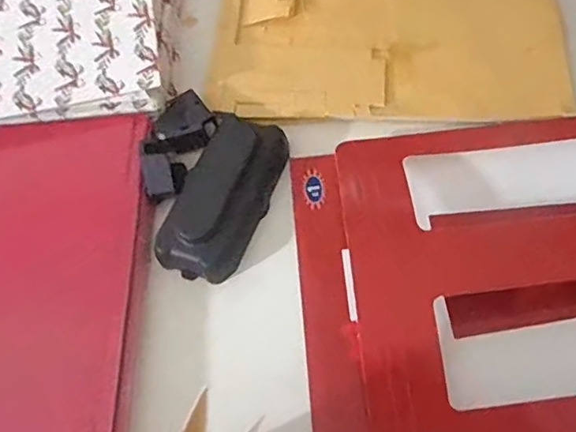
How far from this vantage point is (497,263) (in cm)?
31.4

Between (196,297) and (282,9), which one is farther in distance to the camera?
(282,9)

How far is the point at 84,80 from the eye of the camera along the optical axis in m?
0.386

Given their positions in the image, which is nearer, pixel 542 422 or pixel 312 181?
pixel 542 422

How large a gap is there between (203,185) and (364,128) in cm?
11.2

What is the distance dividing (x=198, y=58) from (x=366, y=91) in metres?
0.129

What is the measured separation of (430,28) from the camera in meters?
0.406

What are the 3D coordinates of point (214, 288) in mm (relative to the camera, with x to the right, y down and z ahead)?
(-43, 44, 351)

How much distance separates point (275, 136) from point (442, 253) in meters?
0.133

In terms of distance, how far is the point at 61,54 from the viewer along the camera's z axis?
0.402 metres

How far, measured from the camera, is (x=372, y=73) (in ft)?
1.304

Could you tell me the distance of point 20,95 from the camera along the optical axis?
0.387m

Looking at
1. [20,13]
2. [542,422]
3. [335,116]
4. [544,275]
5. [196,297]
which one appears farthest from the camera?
[20,13]

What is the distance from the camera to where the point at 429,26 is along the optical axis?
40.6cm

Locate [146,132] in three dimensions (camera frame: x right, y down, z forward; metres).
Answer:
(-0.091, -0.055, 0.385)

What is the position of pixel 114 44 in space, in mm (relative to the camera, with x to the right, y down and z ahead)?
(-117, -117, 401)

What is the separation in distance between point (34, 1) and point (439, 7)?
296mm

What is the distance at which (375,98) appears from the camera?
387 mm

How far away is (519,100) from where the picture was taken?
37.2 cm

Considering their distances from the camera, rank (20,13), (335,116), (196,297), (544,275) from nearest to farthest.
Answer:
(544,275) < (196,297) < (335,116) < (20,13)

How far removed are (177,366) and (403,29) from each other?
279mm

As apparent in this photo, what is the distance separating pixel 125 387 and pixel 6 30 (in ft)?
0.873

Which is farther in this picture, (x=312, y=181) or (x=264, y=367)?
(x=312, y=181)
